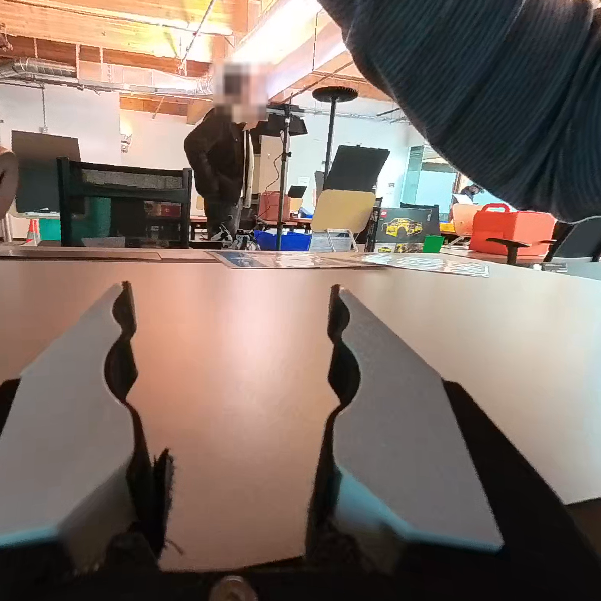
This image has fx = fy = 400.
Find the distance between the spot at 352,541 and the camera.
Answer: 0.060 m
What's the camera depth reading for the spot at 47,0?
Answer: 4.551 m
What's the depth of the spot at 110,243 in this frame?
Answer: 1.384 m
